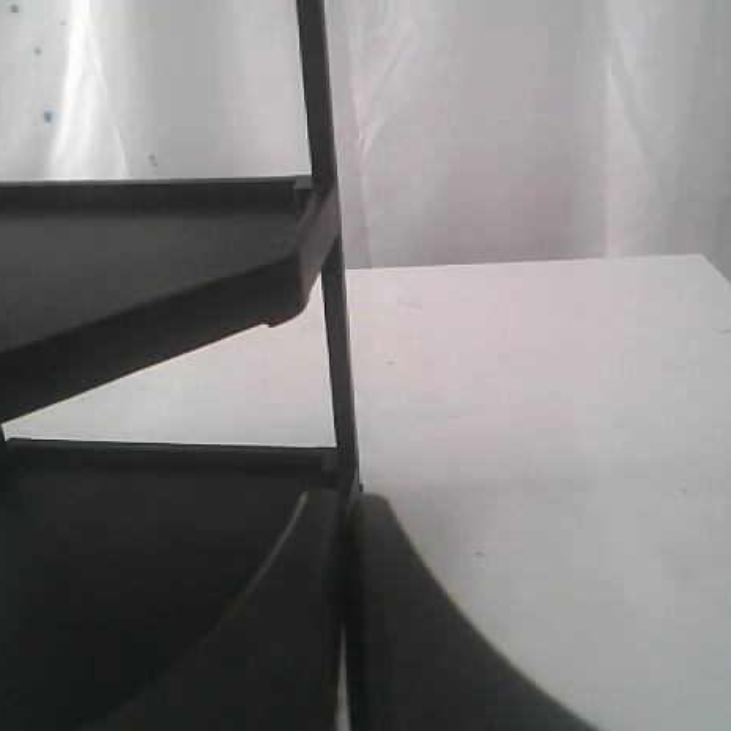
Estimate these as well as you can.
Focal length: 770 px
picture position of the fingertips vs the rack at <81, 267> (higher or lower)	Lower
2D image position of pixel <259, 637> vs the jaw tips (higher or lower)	Lower
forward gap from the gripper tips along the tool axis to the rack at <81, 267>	164 millimeters
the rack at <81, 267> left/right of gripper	Left
